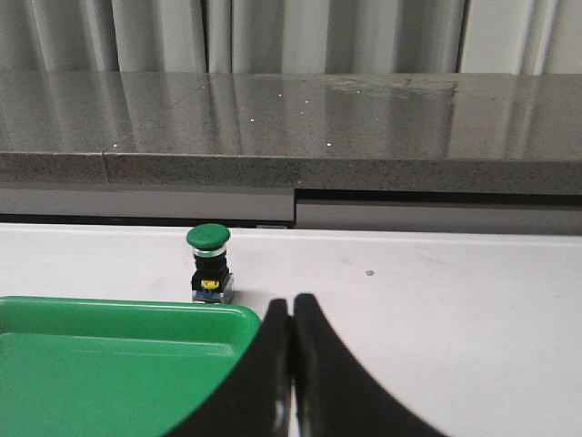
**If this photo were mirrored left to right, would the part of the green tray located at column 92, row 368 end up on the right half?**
yes

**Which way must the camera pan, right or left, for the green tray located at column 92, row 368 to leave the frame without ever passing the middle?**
right

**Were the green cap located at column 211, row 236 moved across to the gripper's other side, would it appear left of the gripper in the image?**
no

